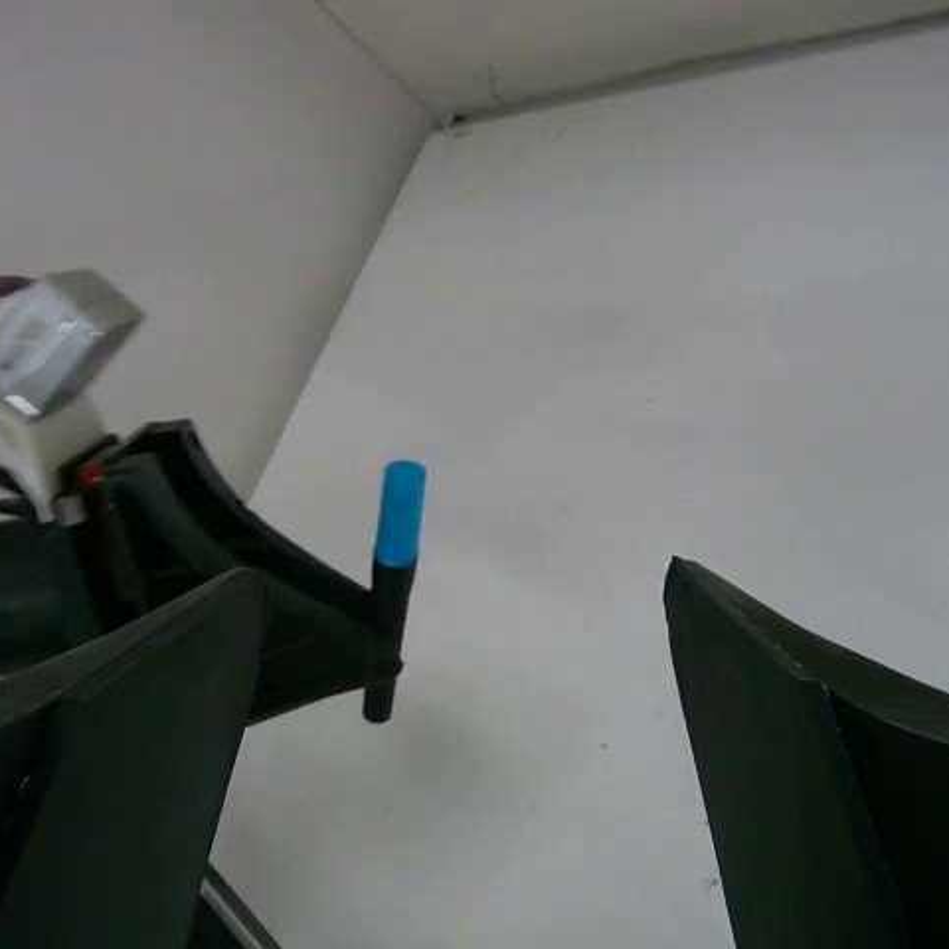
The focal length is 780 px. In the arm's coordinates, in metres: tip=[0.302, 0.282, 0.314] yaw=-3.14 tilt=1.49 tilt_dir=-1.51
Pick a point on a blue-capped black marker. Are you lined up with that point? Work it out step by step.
Blue-capped black marker: at (394, 572)
Where the gripper would land if it went straight down: (884, 815)
Offset right in the picture ~ -0.093 m
Offset up in the picture ~ 0.062 m
Picture right, in the arm's axes = (cos(yaw), sin(yaw)) = (cos(-3.14), sin(-3.14)) = (-1.000, -0.002)
Picture up, in the arm's axes = (-sin(yaw), cos(yaw)) = (0.002, -1.000)
Move = offset right * picture right + offset up * picture up = -0.093 * (-1.000, -0.002) + 0.062 * (0.002, -1.000) = (0.093, -0.062) m
Goal = tip + move = (0.302, 0.282) + (0.093, -0.062) = (0.395, 0.220) m
Distance to move = sqrt(0.093**2 + (-0.062)**2) = 0.112 m
Lined up (within 0.02 m)? 0.112 >= 0.02, so no
